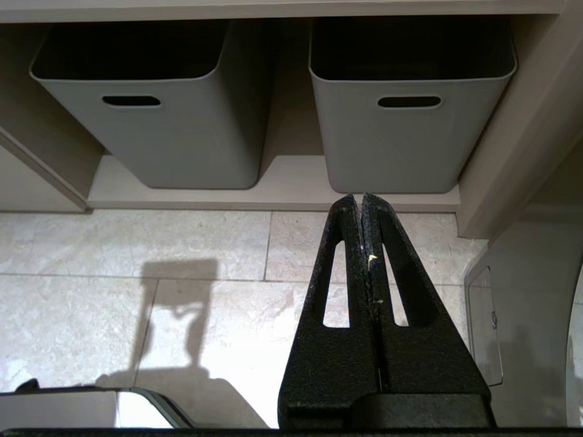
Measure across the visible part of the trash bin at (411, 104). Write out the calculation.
Actual size ≈ 22.5 cm
Endpoints: (316, 104), (494, 104)
Size in pixels = 494 − 316 = 178 px
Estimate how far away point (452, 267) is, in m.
0.699
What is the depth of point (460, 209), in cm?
70.5
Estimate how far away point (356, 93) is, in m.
0.484
